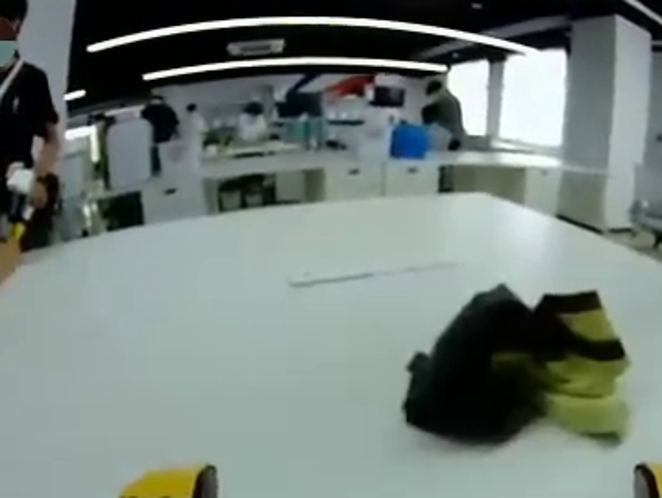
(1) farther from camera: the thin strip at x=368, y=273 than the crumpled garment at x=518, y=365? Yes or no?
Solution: Yes
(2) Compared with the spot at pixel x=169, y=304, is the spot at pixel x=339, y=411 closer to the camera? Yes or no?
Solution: Yes
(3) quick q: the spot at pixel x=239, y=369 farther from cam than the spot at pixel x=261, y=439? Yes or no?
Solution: Yes
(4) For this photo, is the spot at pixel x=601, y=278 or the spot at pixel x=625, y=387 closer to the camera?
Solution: The spot at pixel x=625, y=387
